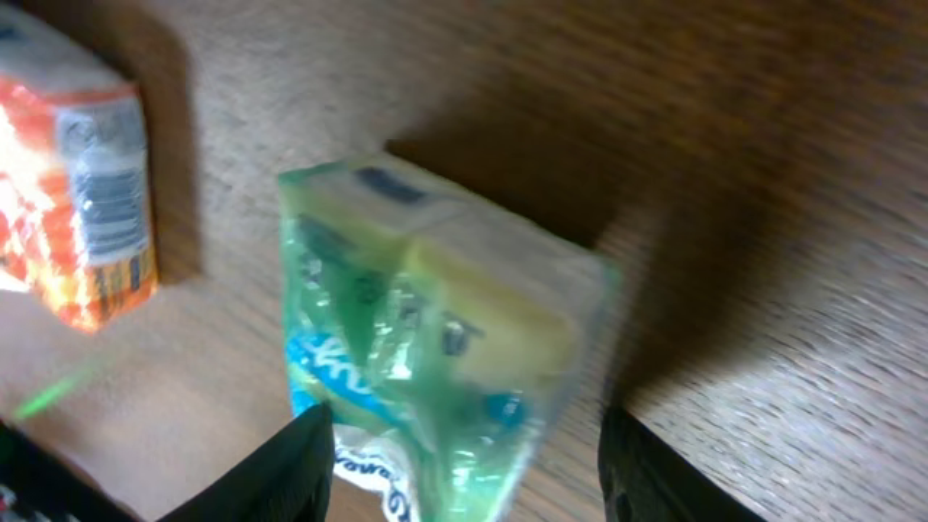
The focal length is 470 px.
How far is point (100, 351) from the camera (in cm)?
21.0
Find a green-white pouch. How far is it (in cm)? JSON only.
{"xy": [445, 303], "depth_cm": 6.5}
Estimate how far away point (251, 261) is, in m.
0.127
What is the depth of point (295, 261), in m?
0.076
